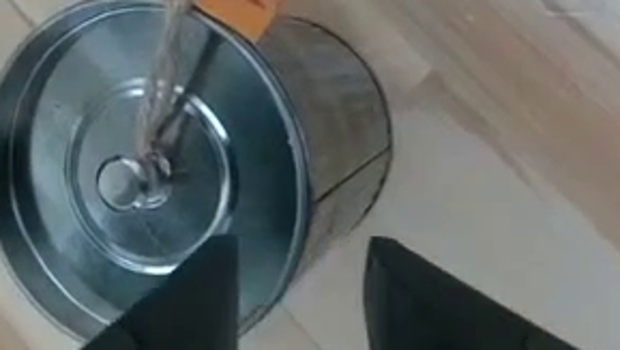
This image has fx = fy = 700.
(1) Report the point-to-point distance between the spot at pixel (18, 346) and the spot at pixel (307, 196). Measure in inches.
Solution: 7.0 in
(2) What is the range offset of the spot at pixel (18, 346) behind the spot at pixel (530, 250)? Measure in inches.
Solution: 2.3 in
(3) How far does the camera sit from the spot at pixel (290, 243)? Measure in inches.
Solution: 5.6 in
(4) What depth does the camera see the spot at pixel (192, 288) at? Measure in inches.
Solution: 3.3 in
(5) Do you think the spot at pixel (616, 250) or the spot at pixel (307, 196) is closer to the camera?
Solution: the spot at pixel (307, 196)
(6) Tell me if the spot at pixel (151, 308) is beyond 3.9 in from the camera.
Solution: no
